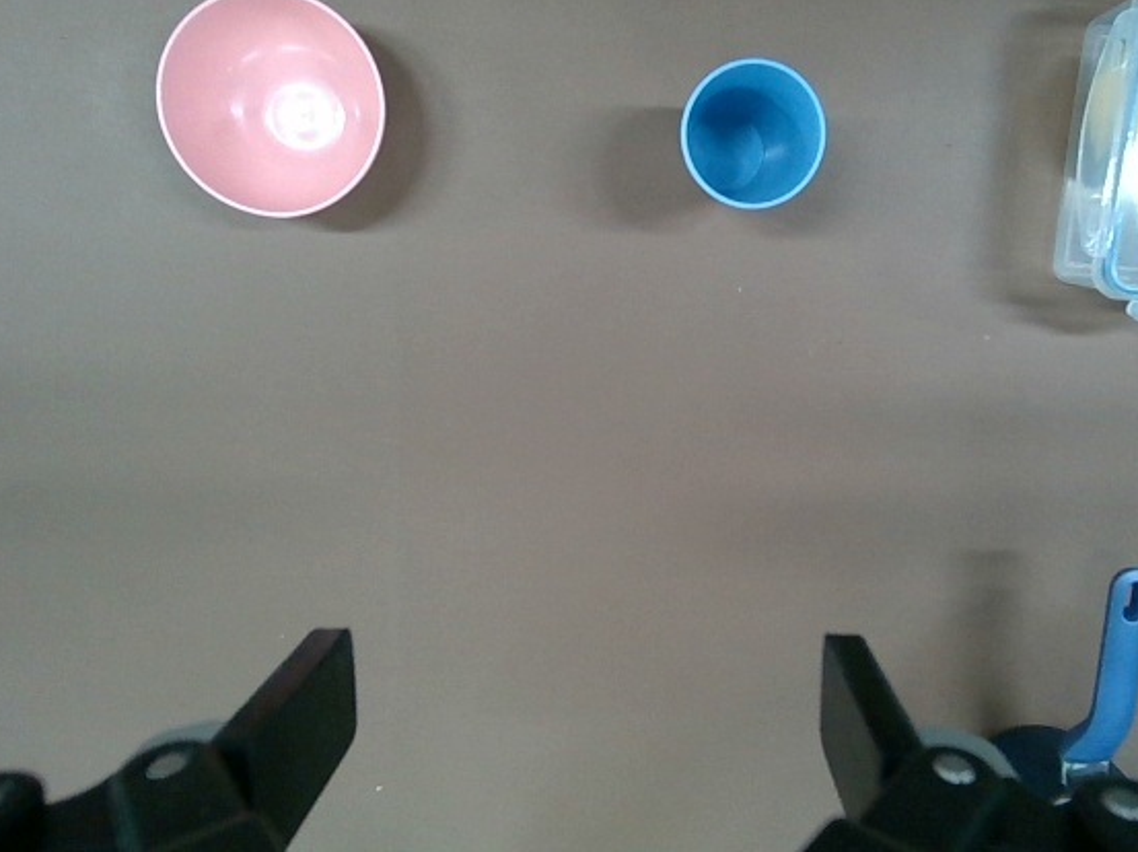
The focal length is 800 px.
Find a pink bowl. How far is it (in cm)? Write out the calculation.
Pixel: (266, 89)
Opposite edges: (192, 178), (347, 24)
Apparent size = √((347 − 192)² + (178 − 24)²) = 218 px
Real size ≈ 13.6 cm
Distance = focal length × real size ÷ apparent size = 800 × 13.6 ÷ 218 = 49.9 cm
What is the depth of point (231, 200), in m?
0.495
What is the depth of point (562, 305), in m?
0.566
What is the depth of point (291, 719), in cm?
12.2
